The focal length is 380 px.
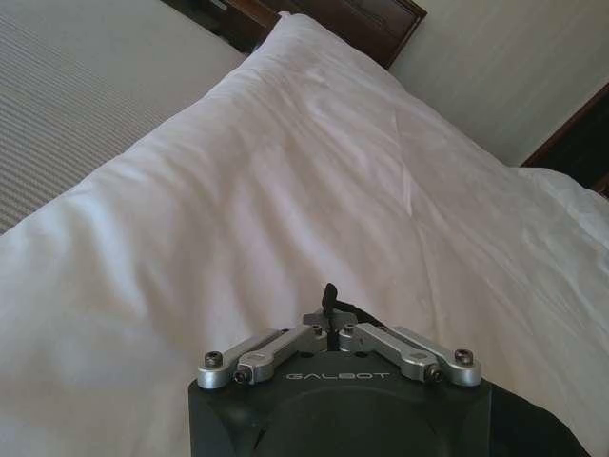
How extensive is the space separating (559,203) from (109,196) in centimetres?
143.4

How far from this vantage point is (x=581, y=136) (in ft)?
9.853

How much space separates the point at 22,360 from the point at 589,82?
3.840 m

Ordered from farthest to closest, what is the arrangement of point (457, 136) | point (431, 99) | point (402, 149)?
point (431, 99) > point (457, 136) > point (402, 149)

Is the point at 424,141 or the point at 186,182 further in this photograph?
the point at 424,141

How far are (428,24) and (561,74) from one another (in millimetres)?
1133

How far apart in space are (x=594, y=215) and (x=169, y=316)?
143.4 cm

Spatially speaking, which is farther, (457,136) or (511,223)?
(457,136)

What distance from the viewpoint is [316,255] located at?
325mm

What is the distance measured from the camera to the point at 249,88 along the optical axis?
53.9cm

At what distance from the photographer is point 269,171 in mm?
382

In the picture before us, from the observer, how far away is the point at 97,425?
0.499 ft

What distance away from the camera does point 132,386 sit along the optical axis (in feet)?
0.561

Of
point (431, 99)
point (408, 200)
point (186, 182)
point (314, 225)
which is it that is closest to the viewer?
point (186, 182)

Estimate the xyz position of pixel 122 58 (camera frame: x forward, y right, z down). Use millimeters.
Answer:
(752, -372, -354)

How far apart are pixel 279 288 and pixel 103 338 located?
12.4cm

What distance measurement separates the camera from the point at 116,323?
188mm

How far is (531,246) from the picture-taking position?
70.0cm

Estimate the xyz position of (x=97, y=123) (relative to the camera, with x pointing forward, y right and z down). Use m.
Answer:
(0.568, -0.319, -0.168)

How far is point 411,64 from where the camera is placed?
3.006 m

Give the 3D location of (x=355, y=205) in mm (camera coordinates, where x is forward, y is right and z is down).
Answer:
(425, 55, -32)

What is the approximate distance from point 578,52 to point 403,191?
10.743 ft

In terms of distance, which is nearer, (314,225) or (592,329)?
(314,225)
